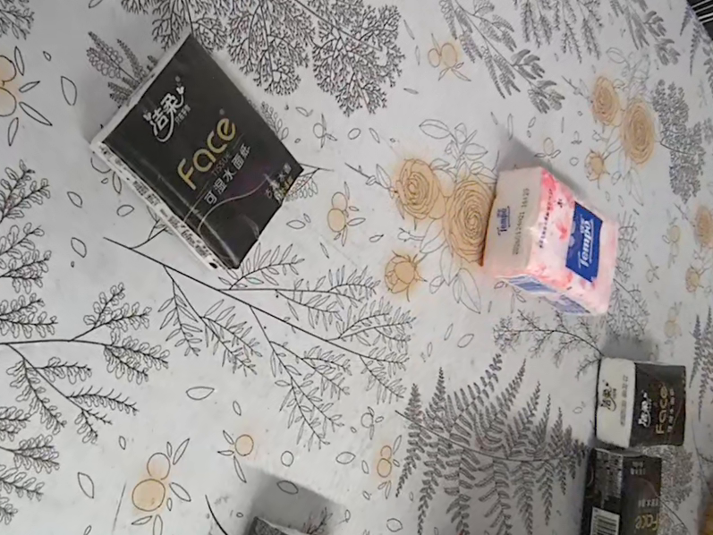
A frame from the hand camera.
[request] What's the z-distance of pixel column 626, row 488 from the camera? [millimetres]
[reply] About 391 millimetres
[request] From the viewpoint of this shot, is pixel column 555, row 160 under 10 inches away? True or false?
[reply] False
